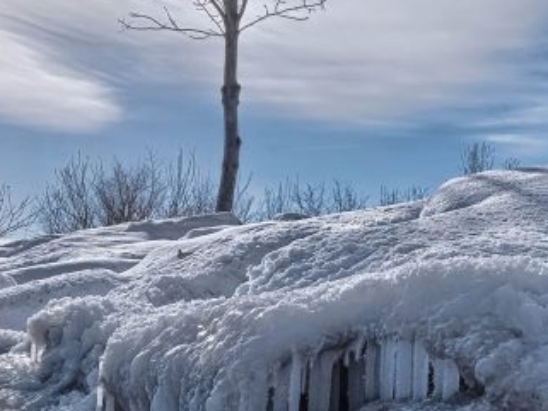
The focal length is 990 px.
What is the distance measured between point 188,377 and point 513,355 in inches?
34.5

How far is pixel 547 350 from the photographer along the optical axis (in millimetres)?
1987

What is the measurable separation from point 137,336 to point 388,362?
2.85 feet

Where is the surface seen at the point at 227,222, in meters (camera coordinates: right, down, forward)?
(-0.37, 0.14, 8.37)

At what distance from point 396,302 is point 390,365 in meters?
0.14

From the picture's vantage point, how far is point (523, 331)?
6.76ft

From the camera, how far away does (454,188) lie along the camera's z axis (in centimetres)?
443

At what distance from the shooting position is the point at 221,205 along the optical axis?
12426 millimetres

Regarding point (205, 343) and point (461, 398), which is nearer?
point (461, 398)

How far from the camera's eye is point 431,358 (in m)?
2.18

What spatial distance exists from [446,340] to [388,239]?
1435mm

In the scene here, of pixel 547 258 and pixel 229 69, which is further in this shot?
pixel 229 69

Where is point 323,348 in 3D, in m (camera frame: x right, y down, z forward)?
(0.12, 0.33, 2.33)

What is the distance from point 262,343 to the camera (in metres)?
2.38

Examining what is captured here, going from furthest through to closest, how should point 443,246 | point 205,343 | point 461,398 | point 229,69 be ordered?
point 229,69, point 443,246, point 205,343, point 461,398

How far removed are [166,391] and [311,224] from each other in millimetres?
1777

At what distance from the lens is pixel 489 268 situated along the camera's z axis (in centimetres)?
226

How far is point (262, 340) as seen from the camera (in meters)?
2.39

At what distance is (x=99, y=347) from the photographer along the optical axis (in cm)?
340

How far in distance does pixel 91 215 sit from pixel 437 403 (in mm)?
15882

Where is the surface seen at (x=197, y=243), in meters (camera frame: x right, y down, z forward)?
(-0.37, 0.18, 5.05)

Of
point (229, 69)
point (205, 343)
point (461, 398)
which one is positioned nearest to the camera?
point (461, 398)

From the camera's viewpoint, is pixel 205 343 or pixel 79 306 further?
pixel 79 306
